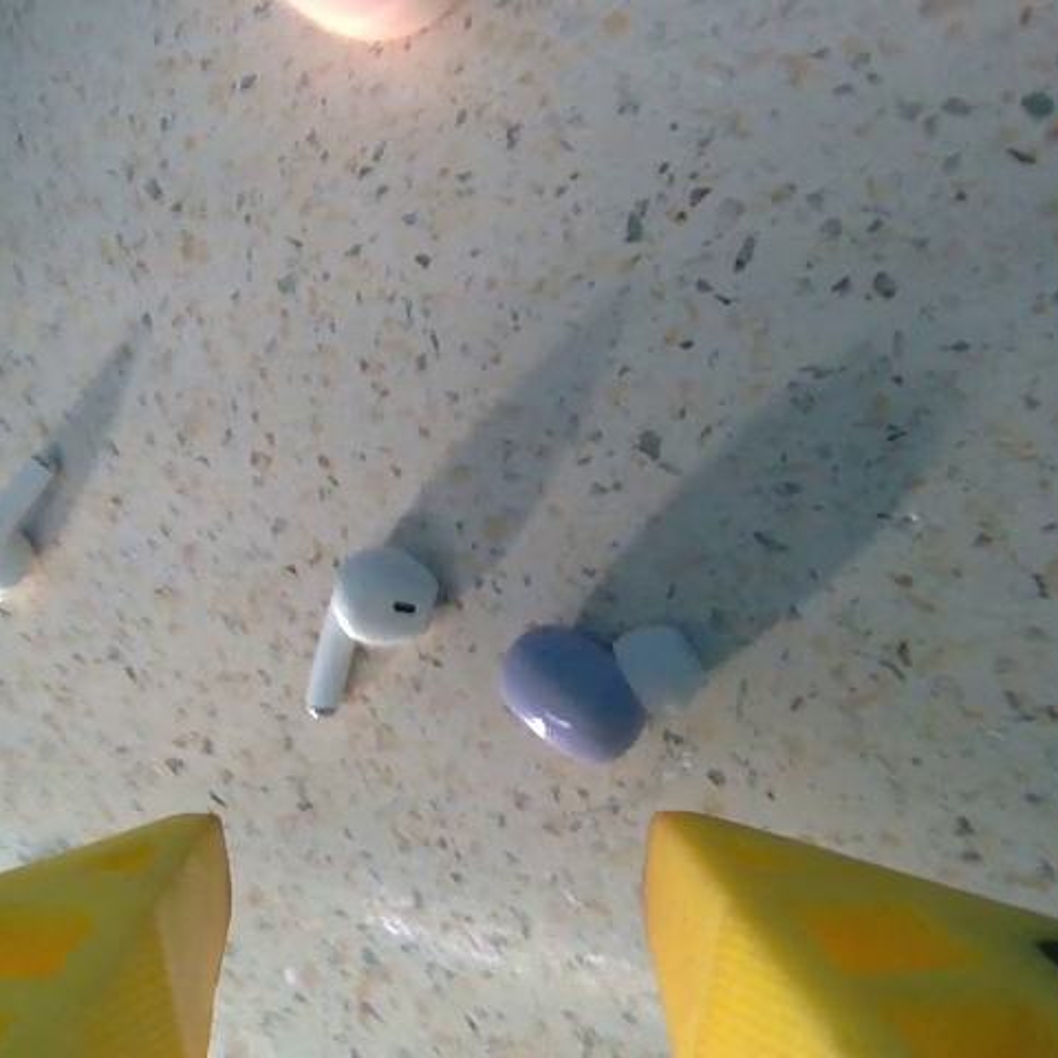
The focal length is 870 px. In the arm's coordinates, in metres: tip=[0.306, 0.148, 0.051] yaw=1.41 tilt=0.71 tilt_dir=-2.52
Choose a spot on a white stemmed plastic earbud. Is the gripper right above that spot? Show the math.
White stemmed plastic earbud: pixel (369, 613)
Where the gripper would land: (581, 771)
Gap right in the image ≈ -0.029 m
Gap up in the image ≈ 0.024 m
Image right, in the arm's axes = (cos(yaw), sin(yaw)) = (cos(1.41), sin(1.41)) = (0.160, 0.987)
Image up, in the arm's axes = (-sin(yaw), cos(yaw)) = (-0.987, 0.160)
Move = gap right × image right + gap up × image up = -0.029 × (0.160, 0.987) + 0.024 × (-0.987, 0.160) = (-0.028, -0.025) m
Target = tip + move = (0.306, 0.148) + (-0.028, -0.025) = (0.278, 0.123) m
Distance to move = √((-0.028)² + (-0.025)²) = 0.038 m
Lined up (within 0.02 m)? 0.038 ≥ 0.02, so no
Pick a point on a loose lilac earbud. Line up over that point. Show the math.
Loose lilac earbud: pixel (569, 693)
Where the gripper would land: (581, 771)
Gap right in the image ≈ 0.004 m
Gap up in the image ≈ 0.014 m
Image right, in the arm's axes = (cos(yaw), sin(yaw)) = (cos(1.41), sin(1.41)) = (0.160, 0.987)
Image up, in the arm's axes = (-sin(yaw), cos(yaw)) = (-0.987, 0.160)
Move = gap right × image right + gap up × image up = 0.004 × (0.160, 0.987) + 0.014 × (-0.987, 0.160) = (-0.013, 0.006) m
Target = tip + move = (0.306, 0.148) + (-0.013, 0.006) = (0.293, 0.154) m
Distance to move = √((-0.013)² + 0.006²) = 0.014 m
Lined up to begin with (within 0.02 m)? 0.014 < 0.02, so yes
